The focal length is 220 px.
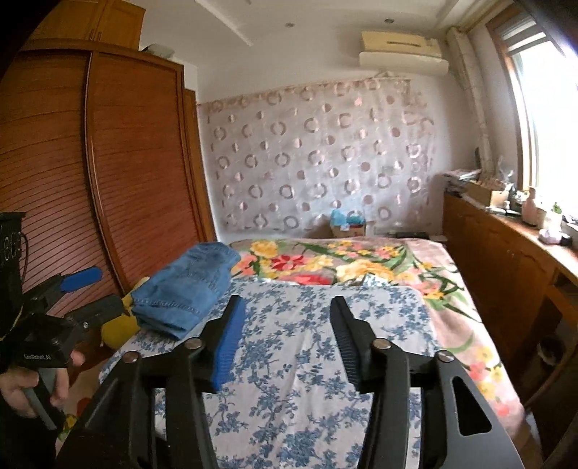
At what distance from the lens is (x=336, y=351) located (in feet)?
1.185

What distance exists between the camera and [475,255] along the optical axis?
1.218 metres

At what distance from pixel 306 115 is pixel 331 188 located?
0.704 m

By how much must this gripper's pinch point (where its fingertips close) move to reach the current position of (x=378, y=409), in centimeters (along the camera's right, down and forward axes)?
(2.4, 0.9, -8.2)

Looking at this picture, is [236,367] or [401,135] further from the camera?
[401,135]

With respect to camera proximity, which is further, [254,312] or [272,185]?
[272,185]

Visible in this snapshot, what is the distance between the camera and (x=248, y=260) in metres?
1.266

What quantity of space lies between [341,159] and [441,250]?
1162 mm

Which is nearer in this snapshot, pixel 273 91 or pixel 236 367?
pixel 236 367

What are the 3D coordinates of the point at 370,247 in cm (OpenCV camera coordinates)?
(48.7, 0.6, 130.5)

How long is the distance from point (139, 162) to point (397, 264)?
4.619 ft

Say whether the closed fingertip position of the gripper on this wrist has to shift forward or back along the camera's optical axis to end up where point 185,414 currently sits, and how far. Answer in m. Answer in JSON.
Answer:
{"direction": "back", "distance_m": 0.083}

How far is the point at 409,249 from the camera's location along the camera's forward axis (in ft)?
3.990

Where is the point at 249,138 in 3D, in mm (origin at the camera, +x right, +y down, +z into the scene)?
(-382, -1020, 1921)

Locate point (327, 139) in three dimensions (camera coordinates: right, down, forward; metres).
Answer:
(0.331, -0.937, 1.795)

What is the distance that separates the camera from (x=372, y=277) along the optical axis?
849mm

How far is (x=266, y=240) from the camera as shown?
1.529m

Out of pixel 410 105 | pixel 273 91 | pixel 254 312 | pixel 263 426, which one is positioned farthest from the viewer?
pixel 273 91

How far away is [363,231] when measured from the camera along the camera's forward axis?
71.46 inches

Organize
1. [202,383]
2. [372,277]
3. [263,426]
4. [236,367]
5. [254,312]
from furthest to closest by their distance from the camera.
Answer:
[372,277] > [254,312] > [236,367] > [263,426] > [202,383]

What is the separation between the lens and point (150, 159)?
0.918m

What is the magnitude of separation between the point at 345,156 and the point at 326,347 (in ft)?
5.899

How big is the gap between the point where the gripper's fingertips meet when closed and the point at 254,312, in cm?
39.4

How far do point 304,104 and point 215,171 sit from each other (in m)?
1.099

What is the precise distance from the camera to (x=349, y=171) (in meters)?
1.872

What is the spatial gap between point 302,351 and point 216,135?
2193 millimetres

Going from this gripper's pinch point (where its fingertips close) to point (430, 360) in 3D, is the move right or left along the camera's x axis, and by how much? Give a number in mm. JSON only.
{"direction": "right", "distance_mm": 53}
